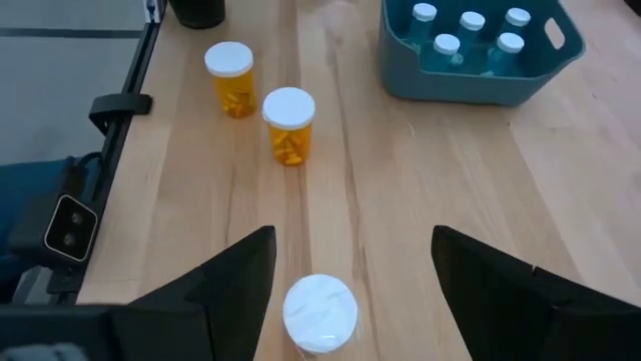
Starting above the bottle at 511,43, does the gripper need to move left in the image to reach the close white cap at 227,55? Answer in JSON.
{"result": "yes"}
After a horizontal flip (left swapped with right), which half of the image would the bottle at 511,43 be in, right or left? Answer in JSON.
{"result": "left"}
